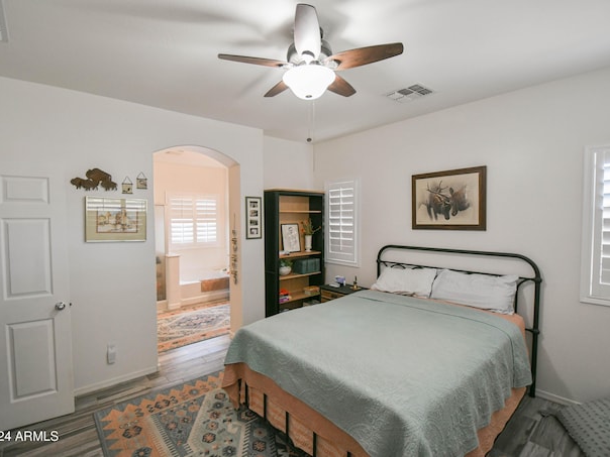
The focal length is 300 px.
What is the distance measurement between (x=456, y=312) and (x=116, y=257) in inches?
129

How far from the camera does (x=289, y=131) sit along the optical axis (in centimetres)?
411

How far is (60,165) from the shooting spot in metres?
2.56

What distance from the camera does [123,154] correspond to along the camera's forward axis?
9.98 feet

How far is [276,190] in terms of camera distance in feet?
13.3

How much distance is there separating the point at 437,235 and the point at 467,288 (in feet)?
2.28

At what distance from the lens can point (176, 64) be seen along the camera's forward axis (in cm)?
230

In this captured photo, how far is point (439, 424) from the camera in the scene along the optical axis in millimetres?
1484

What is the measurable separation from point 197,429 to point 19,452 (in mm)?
1223

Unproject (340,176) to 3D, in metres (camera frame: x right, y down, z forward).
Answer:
(0.53, -0.77, 4.47)

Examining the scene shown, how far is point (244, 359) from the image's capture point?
2.42 metres

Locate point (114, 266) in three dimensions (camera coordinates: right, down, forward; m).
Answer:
(-1.89, 0.38, 3.02)

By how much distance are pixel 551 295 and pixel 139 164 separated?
408 centimetres

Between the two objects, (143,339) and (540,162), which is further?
(143,339)

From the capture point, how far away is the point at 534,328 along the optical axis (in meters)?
2.71

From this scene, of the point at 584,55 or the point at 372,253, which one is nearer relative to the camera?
the point at 584,55

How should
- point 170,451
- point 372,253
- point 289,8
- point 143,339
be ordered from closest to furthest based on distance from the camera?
1. point 289,8
2. point 170,451
3. point 143,339
4. point 372,253

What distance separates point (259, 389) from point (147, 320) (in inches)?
64.2

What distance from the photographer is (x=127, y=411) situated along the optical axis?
262 centimetres

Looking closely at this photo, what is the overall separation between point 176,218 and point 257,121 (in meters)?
3.38

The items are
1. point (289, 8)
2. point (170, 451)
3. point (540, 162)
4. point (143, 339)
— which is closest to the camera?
point (289, 8)

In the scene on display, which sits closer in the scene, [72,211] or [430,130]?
[72,211]

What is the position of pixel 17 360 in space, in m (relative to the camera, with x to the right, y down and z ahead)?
(-2.31, 1.06, 2.45)
